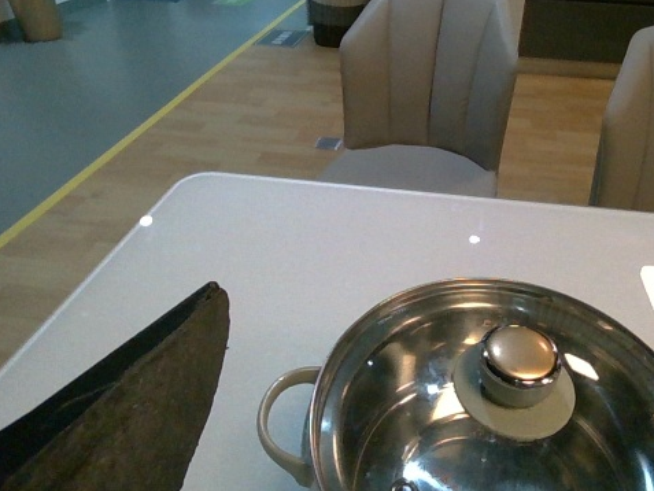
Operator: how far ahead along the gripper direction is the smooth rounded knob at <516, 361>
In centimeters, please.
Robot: Something like 13.3 centimeters.
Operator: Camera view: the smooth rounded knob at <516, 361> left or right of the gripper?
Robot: The smooth rounded knob at <516, 361>? right.
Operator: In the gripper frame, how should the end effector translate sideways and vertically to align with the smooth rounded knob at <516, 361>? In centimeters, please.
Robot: You'd move 5.3 centimeters to the right and 15.8 centimeters down.
